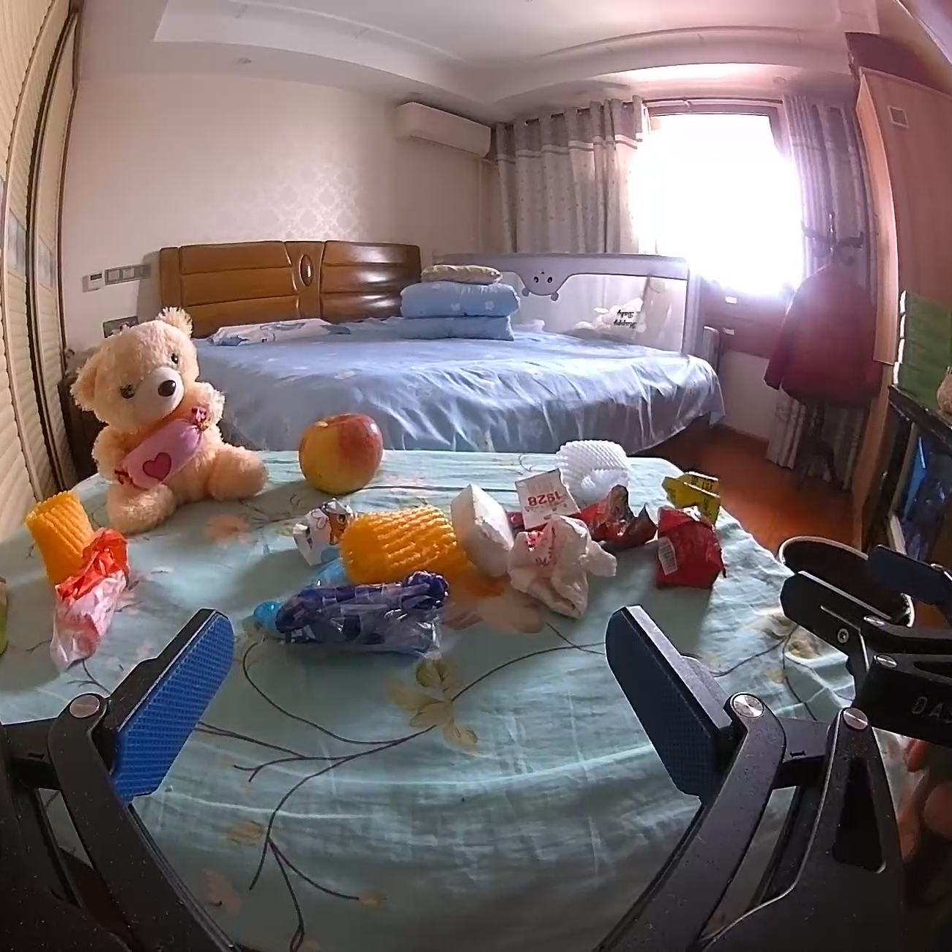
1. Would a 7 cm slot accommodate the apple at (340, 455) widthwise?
No.
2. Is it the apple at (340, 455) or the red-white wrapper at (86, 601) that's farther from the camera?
apple
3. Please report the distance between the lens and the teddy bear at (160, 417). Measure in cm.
38.6
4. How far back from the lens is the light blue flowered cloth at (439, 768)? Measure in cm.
19.0
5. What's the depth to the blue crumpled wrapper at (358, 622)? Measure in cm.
24.7
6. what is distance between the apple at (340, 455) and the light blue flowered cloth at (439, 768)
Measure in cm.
33.3
